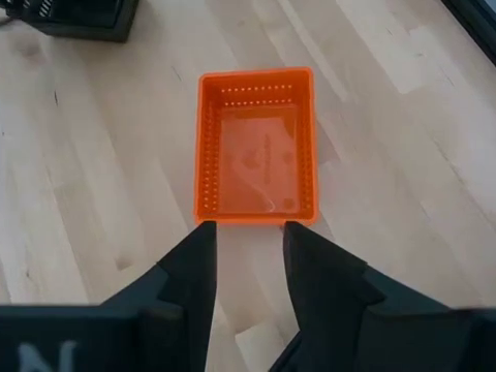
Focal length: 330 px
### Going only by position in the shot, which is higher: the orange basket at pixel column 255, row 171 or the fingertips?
the orange basket at pixel column 255, row 171

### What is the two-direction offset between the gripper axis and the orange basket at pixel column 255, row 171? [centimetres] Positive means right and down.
(3, 6)

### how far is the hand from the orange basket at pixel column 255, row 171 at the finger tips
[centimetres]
26

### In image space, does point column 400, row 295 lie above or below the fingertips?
below

